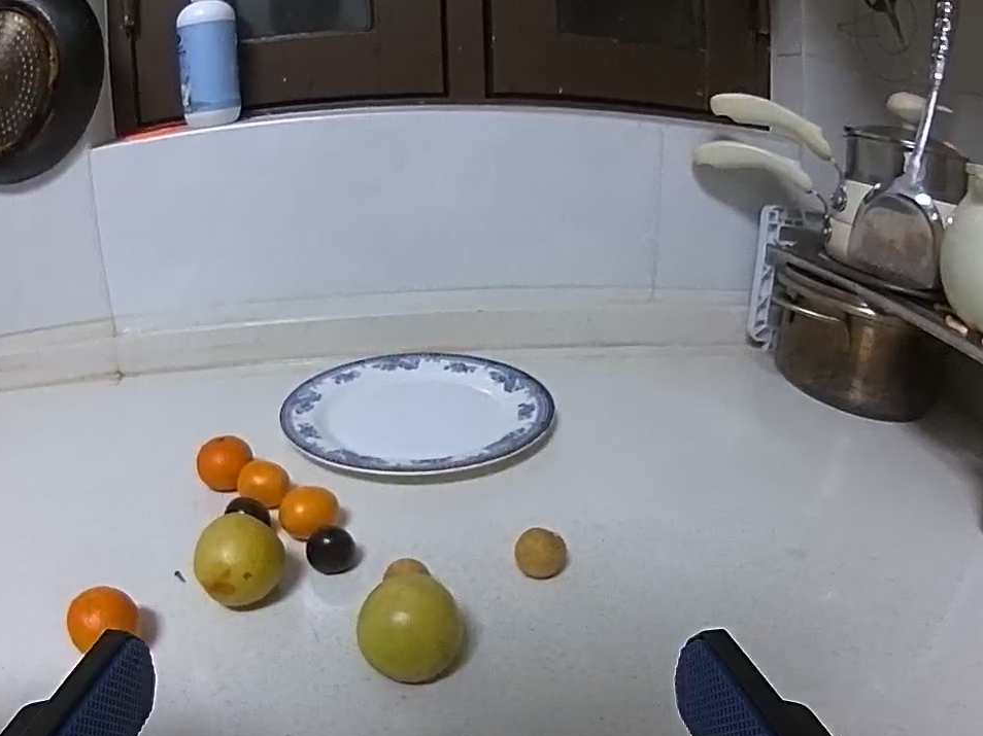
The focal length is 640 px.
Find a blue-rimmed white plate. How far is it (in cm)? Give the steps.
Pixel: (419, 414)
Edges: (279, 416), (556, 416)
Size in pixels = 556 - 279 = 277 px
Real size ≈ 21.8 cm
Depth = focal length * real size / size in pixels = 640 * 21.8 / 277 = 50.4 cm
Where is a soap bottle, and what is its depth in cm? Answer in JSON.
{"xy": [208, 46], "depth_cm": 49.3}
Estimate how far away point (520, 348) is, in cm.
64.8
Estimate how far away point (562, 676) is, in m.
0.277
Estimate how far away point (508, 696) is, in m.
0.269
